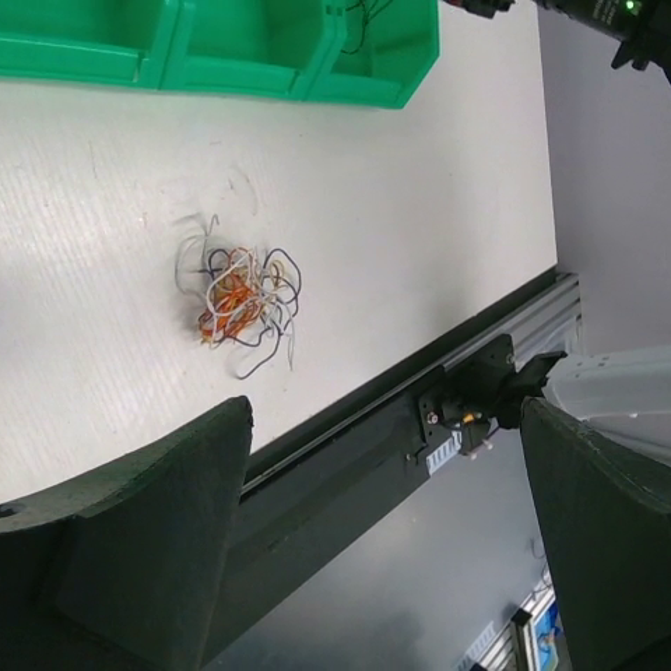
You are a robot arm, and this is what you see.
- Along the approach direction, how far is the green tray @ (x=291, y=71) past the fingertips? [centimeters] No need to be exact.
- Roughly 35 cm
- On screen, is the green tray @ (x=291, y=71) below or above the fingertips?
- Above
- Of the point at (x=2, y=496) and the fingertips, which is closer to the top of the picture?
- The fingertips
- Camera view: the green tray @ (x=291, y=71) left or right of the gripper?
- Left
